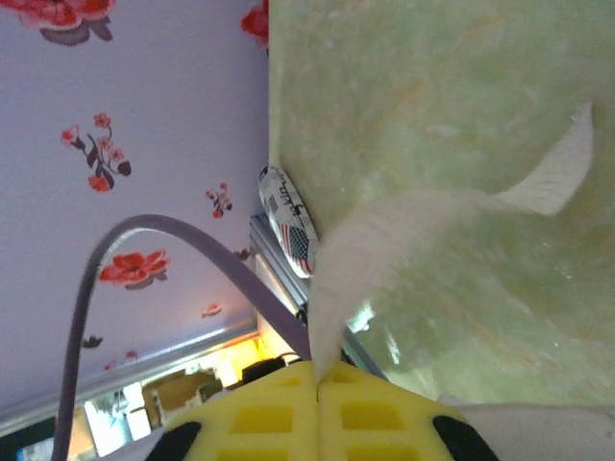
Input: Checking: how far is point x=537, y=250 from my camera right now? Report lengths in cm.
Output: 21.5
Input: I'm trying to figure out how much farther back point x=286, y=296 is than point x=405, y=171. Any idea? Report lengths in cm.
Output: 32.8
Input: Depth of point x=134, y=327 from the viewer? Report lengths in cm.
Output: 71.2
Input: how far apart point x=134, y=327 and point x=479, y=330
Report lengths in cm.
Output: 64.9
